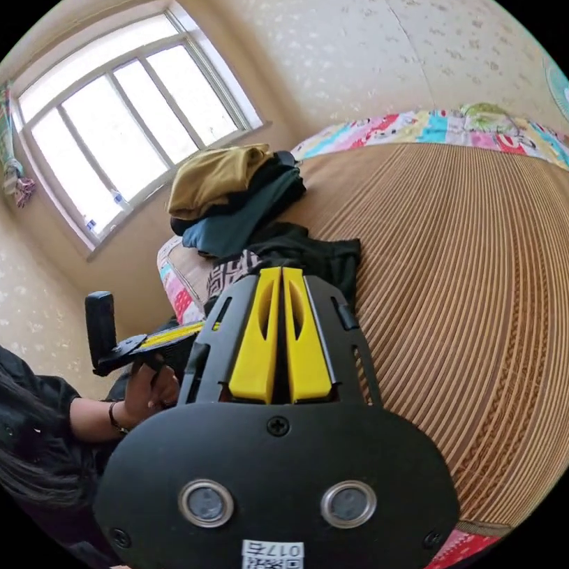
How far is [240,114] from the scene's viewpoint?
142.1 centimetres

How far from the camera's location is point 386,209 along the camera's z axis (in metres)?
0.360

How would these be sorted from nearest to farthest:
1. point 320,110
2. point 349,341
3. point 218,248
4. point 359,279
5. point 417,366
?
1. point 349,341
2. point 417,366
3. point 359,279
4. point 218,248
5. point 320,110

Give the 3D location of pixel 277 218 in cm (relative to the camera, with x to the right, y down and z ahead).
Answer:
(-1.9, -18.9, 54.3)

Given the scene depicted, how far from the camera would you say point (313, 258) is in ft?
0.978

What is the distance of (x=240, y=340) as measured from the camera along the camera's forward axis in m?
0.076

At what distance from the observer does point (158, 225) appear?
1346 mm

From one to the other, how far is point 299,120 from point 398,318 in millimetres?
2003

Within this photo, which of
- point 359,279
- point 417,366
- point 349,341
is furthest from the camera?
point 359,279

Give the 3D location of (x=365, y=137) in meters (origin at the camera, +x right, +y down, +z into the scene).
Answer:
(0.422, -0.736, 0.777)

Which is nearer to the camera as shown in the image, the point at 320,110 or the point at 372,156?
the point at 372,156

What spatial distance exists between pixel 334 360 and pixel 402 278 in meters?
0.238

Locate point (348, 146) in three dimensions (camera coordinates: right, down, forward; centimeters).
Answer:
(31.9, -67.0, 78.6)

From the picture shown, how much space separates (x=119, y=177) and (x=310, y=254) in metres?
1.813

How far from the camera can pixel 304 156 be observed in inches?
37.84

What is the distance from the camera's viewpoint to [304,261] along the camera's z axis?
0.973 feet

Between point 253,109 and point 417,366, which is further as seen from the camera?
point 253,109

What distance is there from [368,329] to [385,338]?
2.5 centimetres

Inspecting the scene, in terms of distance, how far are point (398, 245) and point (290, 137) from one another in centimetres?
190.4

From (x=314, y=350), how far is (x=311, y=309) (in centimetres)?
2.2

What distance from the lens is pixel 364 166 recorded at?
54.2 cm

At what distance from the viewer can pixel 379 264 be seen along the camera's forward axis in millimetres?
285

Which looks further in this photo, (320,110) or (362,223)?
(320,110)
